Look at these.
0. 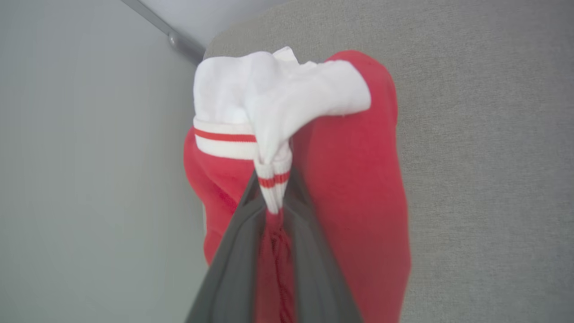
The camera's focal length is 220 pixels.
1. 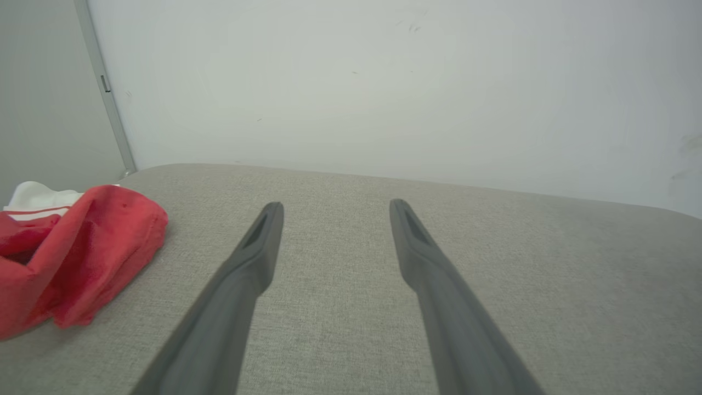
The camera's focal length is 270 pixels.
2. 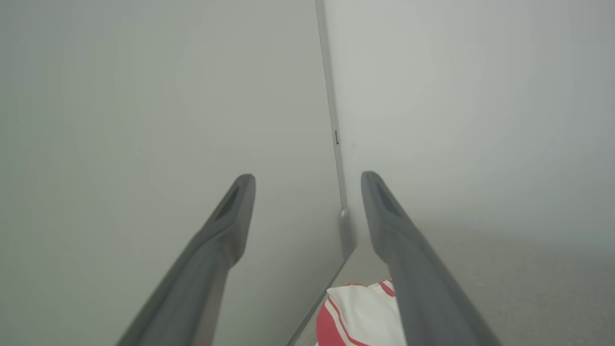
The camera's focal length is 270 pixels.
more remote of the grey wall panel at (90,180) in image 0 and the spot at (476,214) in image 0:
the grey wall panel at (90,180) in image 0
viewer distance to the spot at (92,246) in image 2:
0.286m
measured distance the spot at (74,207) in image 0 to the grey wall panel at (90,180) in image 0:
0.046m
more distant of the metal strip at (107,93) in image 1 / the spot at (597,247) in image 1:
the metal strip at (107,93) in image 1
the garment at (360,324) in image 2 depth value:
0.266m
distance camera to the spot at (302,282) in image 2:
0.630m
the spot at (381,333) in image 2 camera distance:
0.250m
